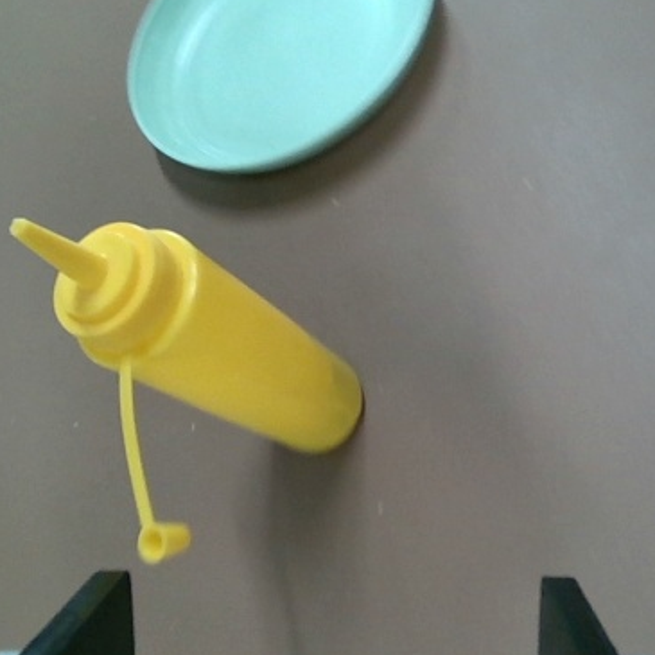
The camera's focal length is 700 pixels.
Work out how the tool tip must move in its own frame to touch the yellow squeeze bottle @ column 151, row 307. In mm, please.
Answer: Left by 56 millimeters, up by 64 millimeters, forward by 43 millimeters.
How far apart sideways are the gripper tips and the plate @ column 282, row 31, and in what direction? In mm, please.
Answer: Left by 50 millimeters.
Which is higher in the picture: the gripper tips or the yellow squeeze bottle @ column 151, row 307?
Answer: The yellow squeeze bottle @ column 151, row 307.
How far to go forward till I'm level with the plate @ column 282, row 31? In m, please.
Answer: About 0.282 meters.
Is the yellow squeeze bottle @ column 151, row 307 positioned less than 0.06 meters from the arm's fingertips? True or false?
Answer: False.
